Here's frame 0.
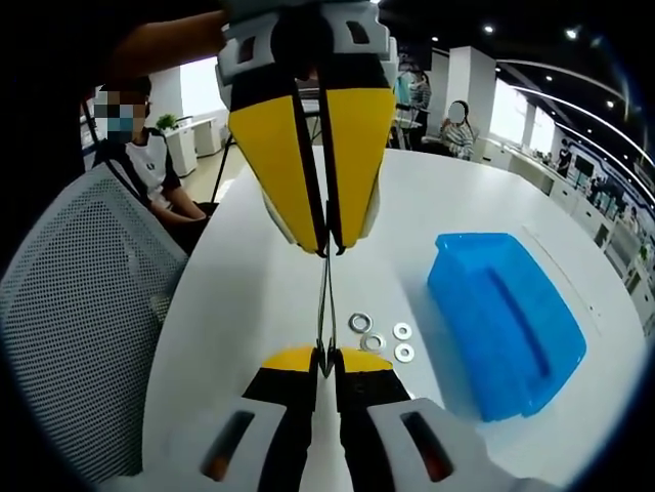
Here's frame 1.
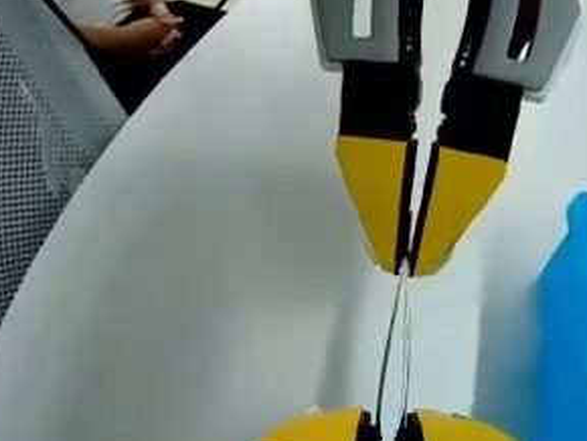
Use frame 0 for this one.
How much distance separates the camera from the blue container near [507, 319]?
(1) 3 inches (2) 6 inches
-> (2)
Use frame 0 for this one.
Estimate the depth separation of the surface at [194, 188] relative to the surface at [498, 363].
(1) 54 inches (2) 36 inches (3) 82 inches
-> (3)
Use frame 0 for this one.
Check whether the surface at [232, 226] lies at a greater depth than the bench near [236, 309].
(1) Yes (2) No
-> (1)
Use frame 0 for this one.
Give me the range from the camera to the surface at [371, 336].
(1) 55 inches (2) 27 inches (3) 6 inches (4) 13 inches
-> (3)
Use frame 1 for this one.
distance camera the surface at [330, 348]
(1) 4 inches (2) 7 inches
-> (2)
